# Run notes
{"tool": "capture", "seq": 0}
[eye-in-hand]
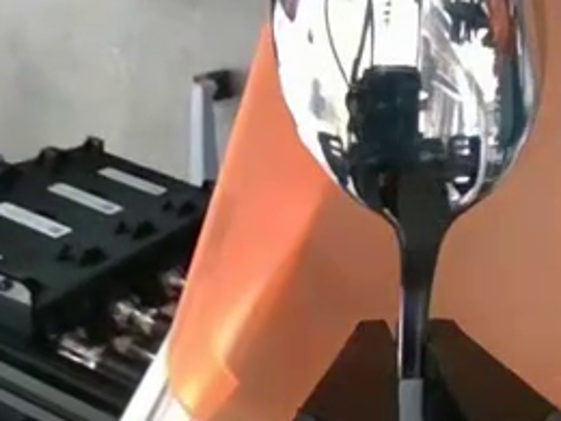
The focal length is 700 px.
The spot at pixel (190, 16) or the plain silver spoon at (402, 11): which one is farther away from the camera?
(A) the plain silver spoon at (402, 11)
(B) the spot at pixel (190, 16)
B
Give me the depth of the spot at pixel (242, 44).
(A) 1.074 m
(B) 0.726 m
A
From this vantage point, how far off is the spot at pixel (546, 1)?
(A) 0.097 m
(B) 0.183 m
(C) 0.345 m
B
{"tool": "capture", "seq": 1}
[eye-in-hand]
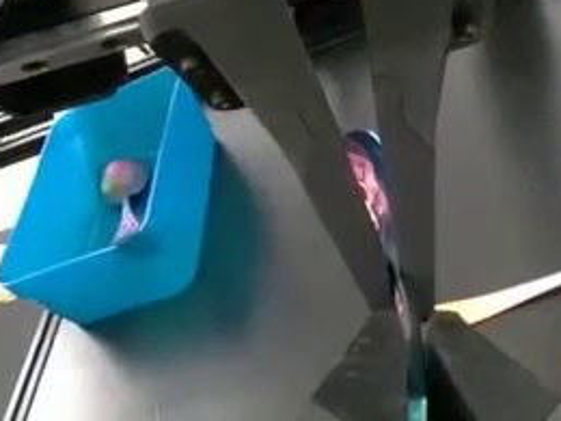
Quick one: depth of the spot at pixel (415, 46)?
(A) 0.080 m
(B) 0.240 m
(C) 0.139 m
C
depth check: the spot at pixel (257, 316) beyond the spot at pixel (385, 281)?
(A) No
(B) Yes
B
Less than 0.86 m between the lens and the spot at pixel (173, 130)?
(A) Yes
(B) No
A
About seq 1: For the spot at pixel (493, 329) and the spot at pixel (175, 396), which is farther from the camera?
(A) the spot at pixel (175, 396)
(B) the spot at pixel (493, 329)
A
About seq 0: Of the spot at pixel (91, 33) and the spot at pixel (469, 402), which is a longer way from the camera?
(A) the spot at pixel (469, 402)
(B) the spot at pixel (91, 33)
B
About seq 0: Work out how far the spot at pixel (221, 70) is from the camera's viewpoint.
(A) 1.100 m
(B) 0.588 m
A
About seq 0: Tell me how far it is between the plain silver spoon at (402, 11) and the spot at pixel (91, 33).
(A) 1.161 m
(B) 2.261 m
A
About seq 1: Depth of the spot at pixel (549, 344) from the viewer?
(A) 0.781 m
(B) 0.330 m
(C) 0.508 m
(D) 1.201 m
B
